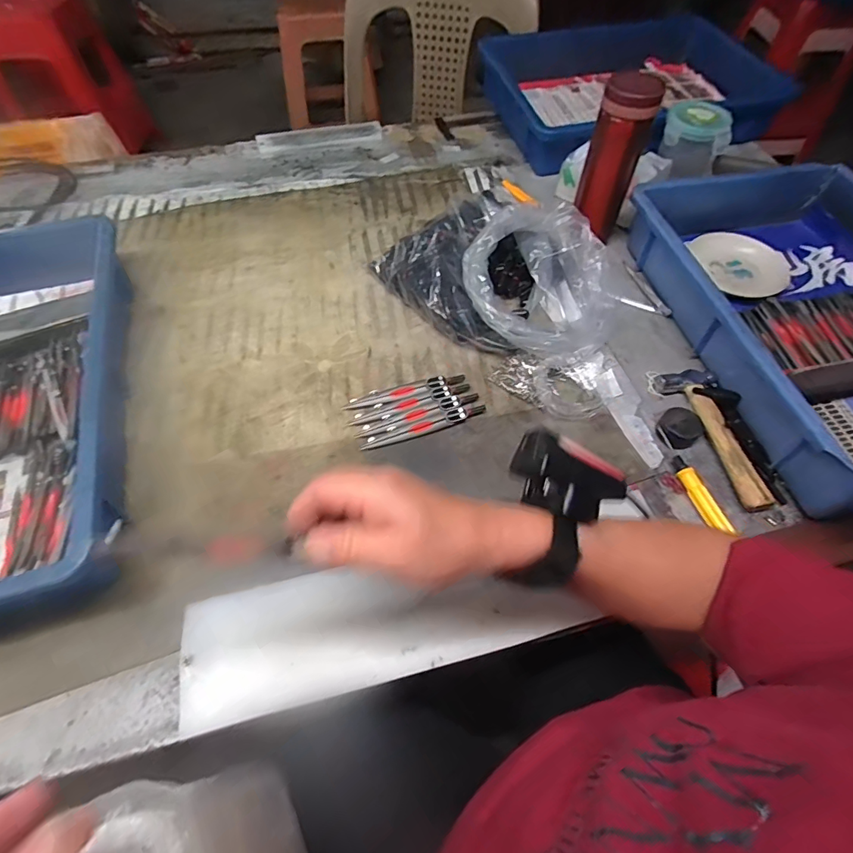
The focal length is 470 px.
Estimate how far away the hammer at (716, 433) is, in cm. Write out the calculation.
Opposite edges: (675, 373), (777, 504)
True size across the line of sight ≈ 16.6 cm
Size in pixels = √((777 − 675)² + (504 − 373)²) = 166 px
Distance from the camera = focal length × true size / size in pixels = 470 × 16.6 / 166 = 47.0 cm
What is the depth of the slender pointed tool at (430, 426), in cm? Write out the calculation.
Opposite edges: (359, 447), (486, 408)
True size across the line of sight ≈ 13.3 cm
Size in pixels = √((486 − 359)² + (447 − 408)²) = 133 px
Distance from the camera = focal length × true size / size in pixels = 470 × 13.3 / 133 = 47.0 cm
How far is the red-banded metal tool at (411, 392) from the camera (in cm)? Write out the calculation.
Opposite edges: (344, 407), (465, 378)
True size across the line of sight ≈ 13.3 cm
Size in pixels = √((465 − 344)² + (407 − 378)²) = 124 px
Distance from the camera = focal length × true size / size in pixels = 470 × 13.3 / 124 = 50.4 cm
